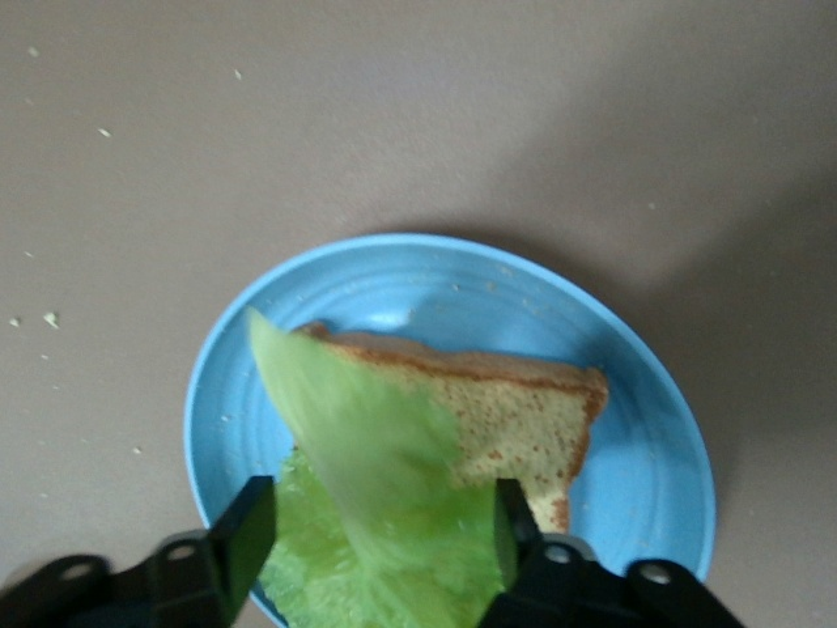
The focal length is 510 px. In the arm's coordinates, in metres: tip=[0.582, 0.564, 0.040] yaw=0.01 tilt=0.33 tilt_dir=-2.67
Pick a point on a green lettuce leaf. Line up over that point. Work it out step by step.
Green lettuce leaf: pixel (385, 546)
Where the gripper would land: (388, 500)
Offset right in the image ≈ 0.002 m
Offset up in the image ≈ -0.011 m
Image right, in the arm's axes = (cos(yaw), sin(yaw)) = (cos(0.01), sin(0.01)) = (1.000, 0.010)
Image up, in the arm's axes = (-sin(yaw), cos(yaw)) = (-0.010, 1.000)
Move = offset right · image right + offset up · image up = 0.002 · (1.000, 0.010) + (-0.011) · (-0.010, 1.000) = (0.002, -0.011) m
Target = tip + move = (0.582, 0.564) + (0.002, -0.011) = (0.584, 0.553) m
Length of the move = √(0.002² + (-0.011)²) = 0.011 m
Lined up already (within 0.02 m)? 0.011 < 0.02, so yes
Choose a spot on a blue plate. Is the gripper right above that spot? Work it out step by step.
Blue plate: pixel (454, 295)
Where the gripper would land: (388, 500)
Offset right in the image ≈ 0.015 m
Offset up in the image ≈ 0.062 m
Image right, in the arm's axes = (cos(yaw), sin(yaw)) = (cos(0.01), sin(0.01)) = (1.000, 0.010)
Image up, in the arm's axes = (-sin(yaw), cos(yaw)) = (-0.010, 1.000)
Move = offset right · image right + offset up · image up = 0.015 · (1.000, 0.010) + 0.062 · (-0.010, 1.000) = (0.014, 0.062) m
Target = tip + move = (0.582, 0.564) + (0.014, 0.062) = (0.596, 0.626) m
Length of the move = √(0.014² + 0.062²) = 0.064 m
Lined up (within 0.02 m)? 0.064 ≥ 0.02, so no
